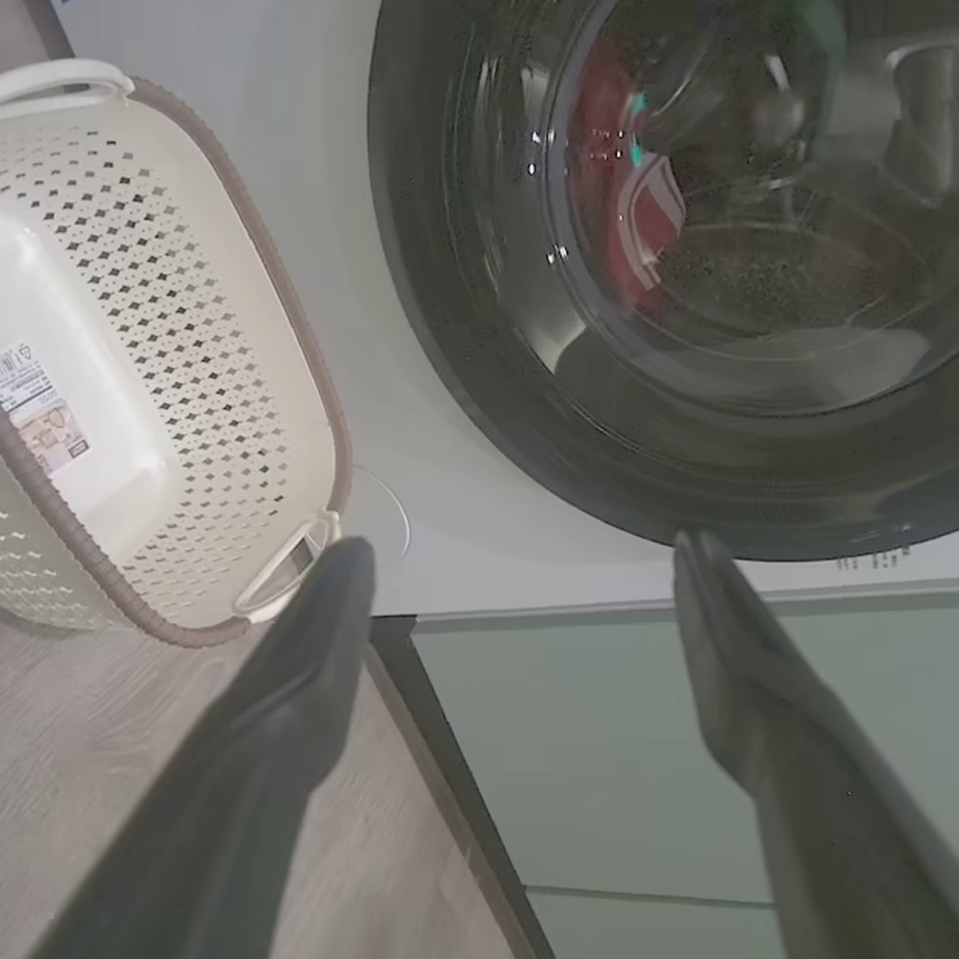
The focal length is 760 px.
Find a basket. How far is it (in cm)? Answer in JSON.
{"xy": [50, 328], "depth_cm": 53.2}
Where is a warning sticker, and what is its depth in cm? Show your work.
Location: (23, 385)
Edges: (1, 353), (70, 460)
Size in pixels = √((70 - 1)² + (460 - 353)²) = 127 px
Real size ≈ 8.2 cm
Distance from the camera = focal length × real size / size in pixels = 760 × 8.2 / 127 = 49.1 cm
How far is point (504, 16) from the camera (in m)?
0.439
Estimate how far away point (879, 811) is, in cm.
6.5
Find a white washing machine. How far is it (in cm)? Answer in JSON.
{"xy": [925, 259], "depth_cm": 49.3}
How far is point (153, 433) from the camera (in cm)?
60.2
